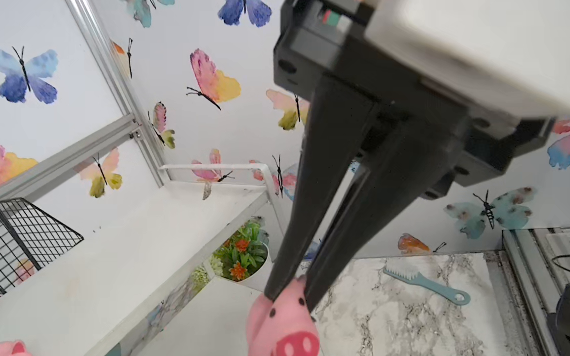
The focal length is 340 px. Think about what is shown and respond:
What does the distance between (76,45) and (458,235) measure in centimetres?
86.8

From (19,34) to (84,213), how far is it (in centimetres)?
31.0

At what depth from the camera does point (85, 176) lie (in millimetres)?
658

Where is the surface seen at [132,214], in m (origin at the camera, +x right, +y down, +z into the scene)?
(-0.190, 0.044, 0.414)

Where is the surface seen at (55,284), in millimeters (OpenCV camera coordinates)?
(-224, 98, 314)

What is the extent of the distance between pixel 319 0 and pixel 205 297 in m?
0.49

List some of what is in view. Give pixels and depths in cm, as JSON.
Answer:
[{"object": "pink pig", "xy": [282, 333], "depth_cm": 10.7}]

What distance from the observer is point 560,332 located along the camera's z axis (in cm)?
38.0

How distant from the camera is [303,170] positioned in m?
0.10

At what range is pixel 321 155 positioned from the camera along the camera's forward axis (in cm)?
10.2

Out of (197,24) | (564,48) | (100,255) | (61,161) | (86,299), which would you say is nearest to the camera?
(564,48)

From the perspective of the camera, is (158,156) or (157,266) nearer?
(157,266)

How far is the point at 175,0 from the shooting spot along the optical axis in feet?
2.14

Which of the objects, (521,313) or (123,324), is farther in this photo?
(521,313)

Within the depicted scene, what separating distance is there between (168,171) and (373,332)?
573 millimetres

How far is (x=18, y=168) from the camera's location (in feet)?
1.79

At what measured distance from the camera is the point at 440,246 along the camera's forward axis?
0.76 meters

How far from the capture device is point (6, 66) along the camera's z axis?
558mm
